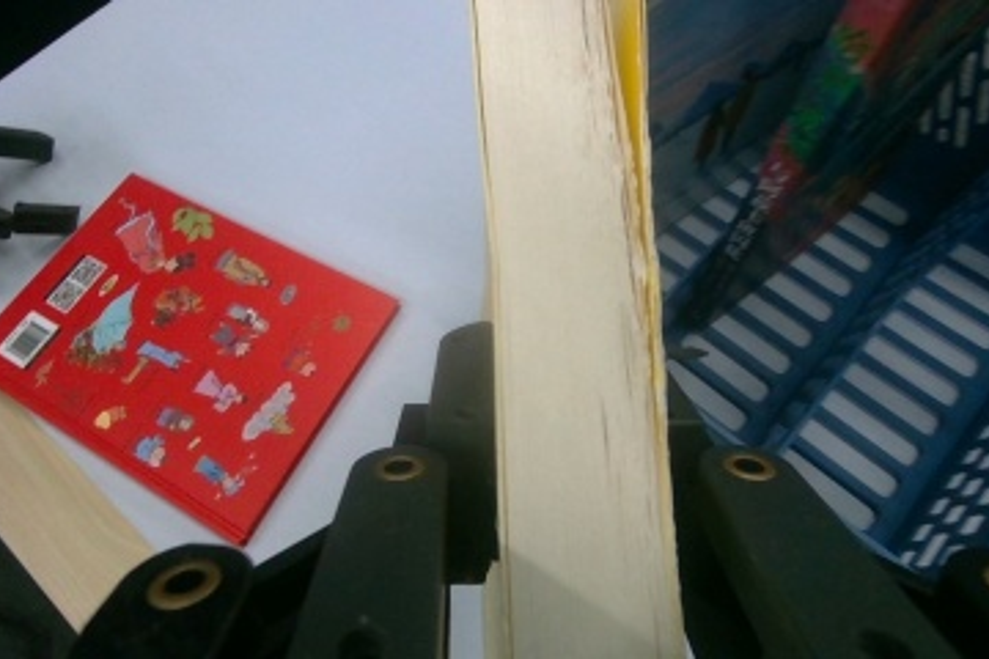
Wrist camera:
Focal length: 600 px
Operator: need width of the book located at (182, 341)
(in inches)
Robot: 6.7 inches
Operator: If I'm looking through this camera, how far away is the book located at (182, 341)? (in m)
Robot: 0.390 meters
